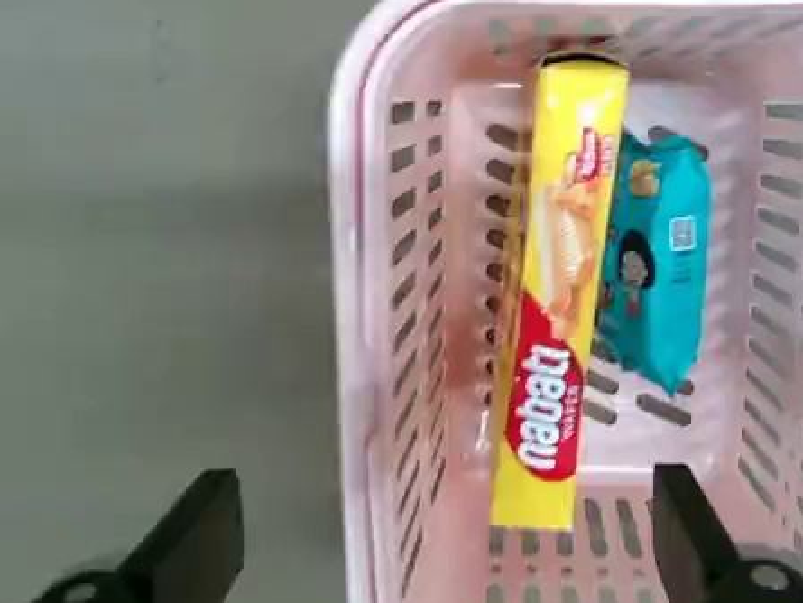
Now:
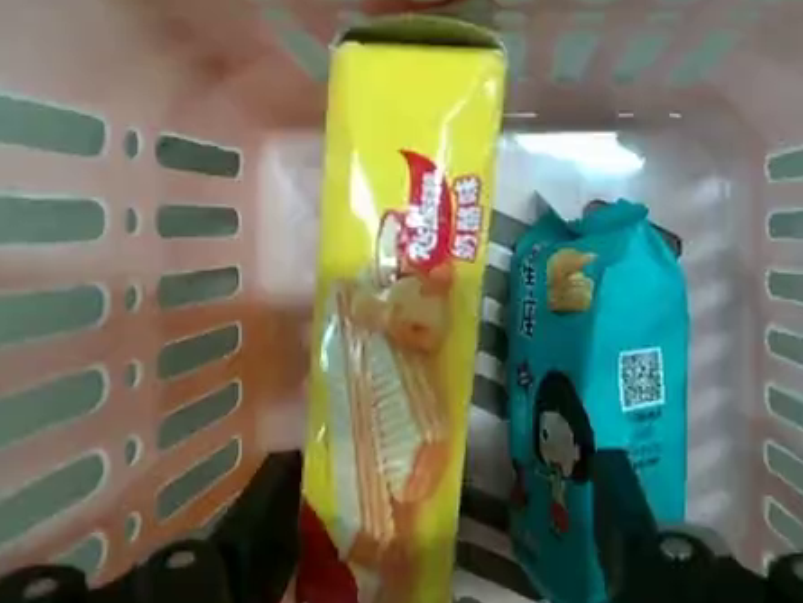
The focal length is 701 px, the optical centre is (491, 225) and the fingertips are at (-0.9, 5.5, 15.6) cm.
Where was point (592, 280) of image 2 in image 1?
[658, 179]
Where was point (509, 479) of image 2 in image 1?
[601, 290]
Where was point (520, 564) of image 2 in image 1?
[605, 340]
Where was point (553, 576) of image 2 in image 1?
[627, 342]
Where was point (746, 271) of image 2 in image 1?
[747, 171]
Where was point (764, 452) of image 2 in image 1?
[751, 278]
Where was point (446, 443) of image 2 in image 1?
[594, 260]
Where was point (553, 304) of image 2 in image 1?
[633, 191]
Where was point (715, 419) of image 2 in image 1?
[724, 258]
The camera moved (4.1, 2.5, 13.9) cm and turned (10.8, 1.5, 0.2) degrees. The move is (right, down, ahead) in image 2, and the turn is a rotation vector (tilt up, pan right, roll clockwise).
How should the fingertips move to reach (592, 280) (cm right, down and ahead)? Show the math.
Same point in image 1: (658, 179)
Lens distortion: small
Without the rotation = (658, 179) rotated by (-10.8, -1.5, -0.2) degrees = (640, 311)
Parallax in x = 640 − 592 = 48 px
Pixels from centre = 640 − 491 = 149 px
Depth = (focal length × move right − pixels from centre × move ahead) ÷ parallax = (701 × 4.1 − 149 × 13.9) ÷ 48 = (2874.1 − 2071.1) ÷ 48 = 803 ÷ 48 = 16.7 cm
Right of the camera = (x − centre x) × depth ÷ focal length = (592 − 491) × 16.7 ÷ 701 = 2.4 cm
Down from the camera = (y − centre y) × depth ÷ focal length = (280 − 225) × 16.7 ÷ 701 = 1.3 cm
From the fingertips = (right, down, depth) − fingertips = (2.4, 1.3, 16.7) − (-0.9, 5.5, 15.6) = (3.3, -4.2, 1.1) cm
Is that point where the fingertips would close? no
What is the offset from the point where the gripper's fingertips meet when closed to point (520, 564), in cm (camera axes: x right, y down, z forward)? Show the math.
Same point in image 1: (605, 340)
Lens distortion: small
Without the rotation = (605, 340) rotated by (-10.8, -1.5, -0.2) degrees = (592, 481)
Parallax in y = 481 − 564 = -83 px
Pixels from centre = 481 − 225 = 256 px
Depth = (focal length × move down − pixels from centre × move ahead) ÷ parallax = (701 × 2.5 − 256 × 13.9) ÷ (-83) = (1752.5 − 3558.4) ÷ (-83) = -1805.9 ÷ (-83) = 21.8 cm
Right of the camera = (x − centre x) × depth ÷ focal length = (520 − 491) × 21.8 ÷ 701 = 0.9 cm
Down from the camera = (y − centre y) × depth ÷ focal length = (564 − 225) × 21.8 ÷ 701 = 10.5 cm
From the fingertips = (right, down, depth) − fingertips = (0.9, 10.5, 21.8) − (-0.9, 5.5, 15.6) = (1.8, 5.0, 6.2) cm
Is that point where the fingertips would close? no
